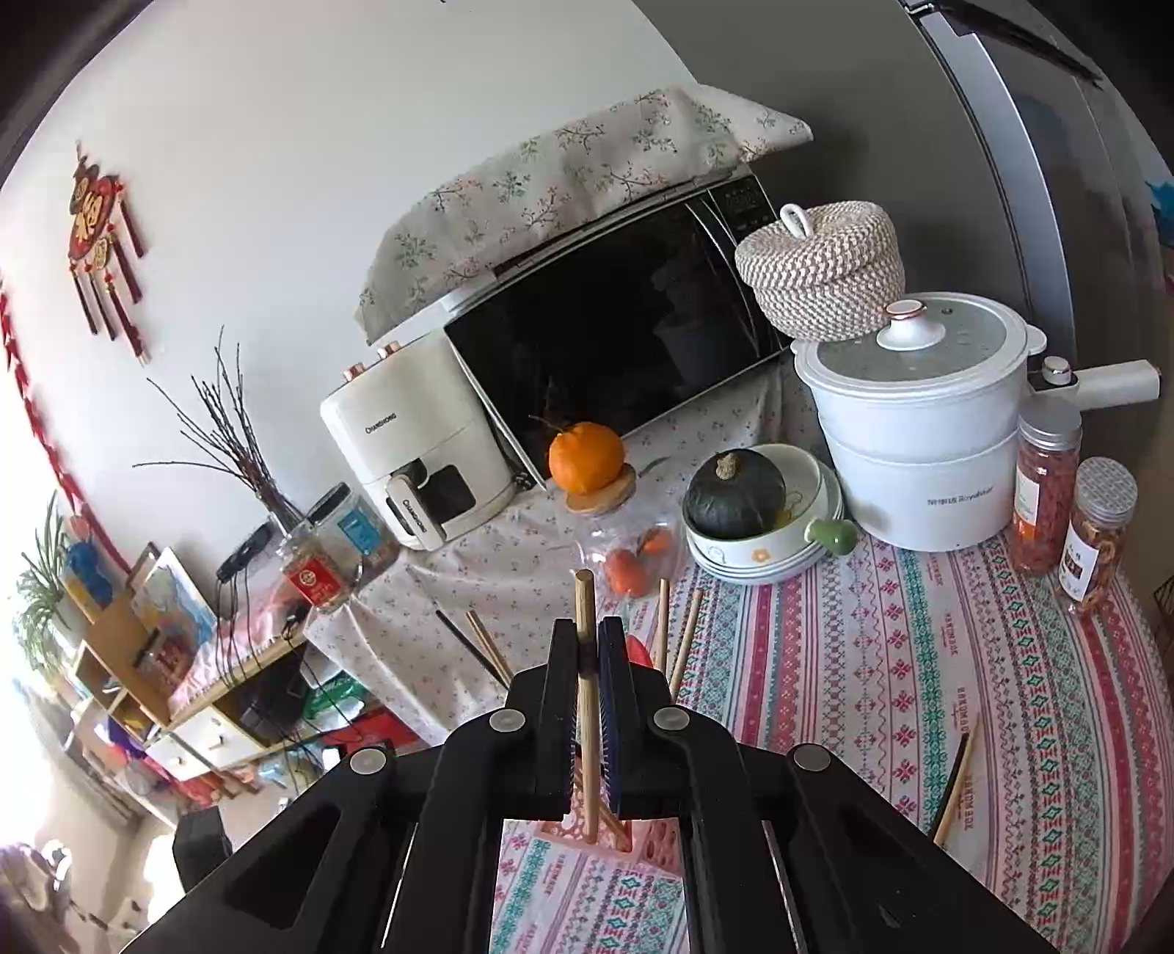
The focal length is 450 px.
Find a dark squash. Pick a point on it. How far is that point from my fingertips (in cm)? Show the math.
Where the fingertips would meet: pixel (593, 640), depth ≈ 12.9 cm
Dark squash: pixel (735, 498), depth ≈ 39.9 cm
Ahead = object depth - fingertip depth = 39.9 - 12.9 = 27.0 cm
Right of the fingertips ≈ 13.2 cm
Down from the fingertips ≈ -5.2 cm
Distance = √(ahead² + right² + down²) = √(27.0² + 13.2² + (-5.2)²) = 30.5 cm
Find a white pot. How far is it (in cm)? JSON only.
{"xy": [947, 505], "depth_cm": 28.0}
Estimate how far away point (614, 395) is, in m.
0.546
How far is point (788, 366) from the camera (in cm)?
58.7
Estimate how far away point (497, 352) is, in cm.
49.5
